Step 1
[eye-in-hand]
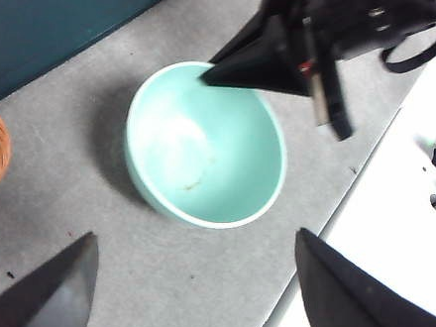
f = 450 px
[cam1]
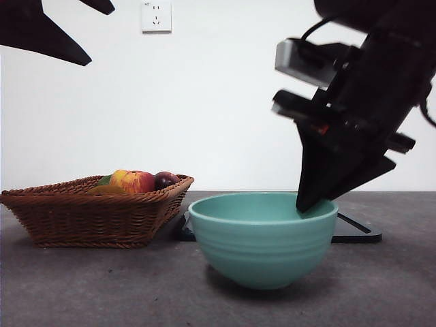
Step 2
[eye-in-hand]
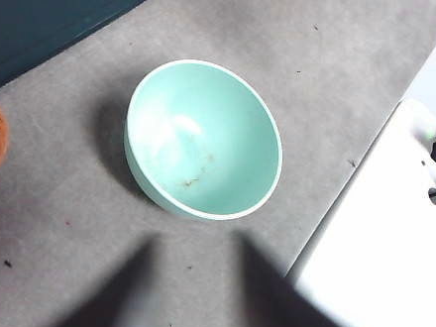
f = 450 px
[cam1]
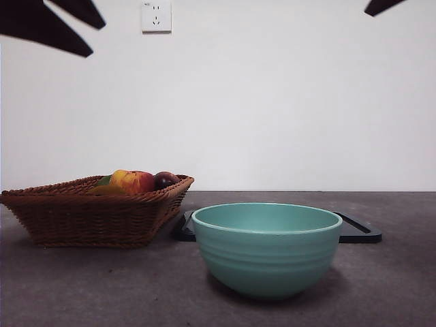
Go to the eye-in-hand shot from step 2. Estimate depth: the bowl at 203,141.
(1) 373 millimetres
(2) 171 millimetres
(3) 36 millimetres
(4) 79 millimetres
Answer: 1
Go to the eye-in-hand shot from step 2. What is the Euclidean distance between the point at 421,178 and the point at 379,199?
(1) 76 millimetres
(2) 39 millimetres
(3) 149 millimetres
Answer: 1
